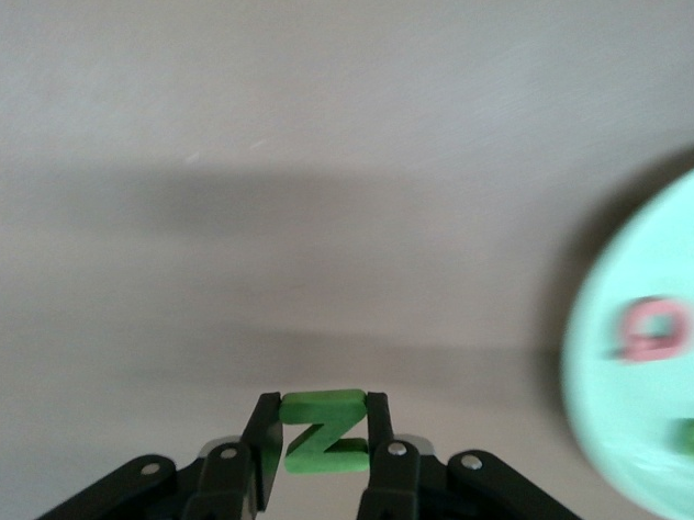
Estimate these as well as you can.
Q1. In the actual world, the red letter @ (651,329) is how far from the spot at pixel (644,233)? Report lengths in cm. Return JSON.
A1. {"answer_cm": 5.9}

Q2. Compared with the red letter @ (651,329), is the spot at pixel (383,425) farther from the camera? Return JSON.
A2. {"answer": false}

Q3. What's the straight distance from the spot at pixel (29,466) over to the spot at pixel (109,72)? Report lengths in cm. Return JSON.
A3. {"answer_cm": 23.1}

Q4. Looking at this photo, would you say the spot at pixel (567,168) is nearer to the camera than the spot at pixel (400,502)? Return JSON.
A4. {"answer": false}

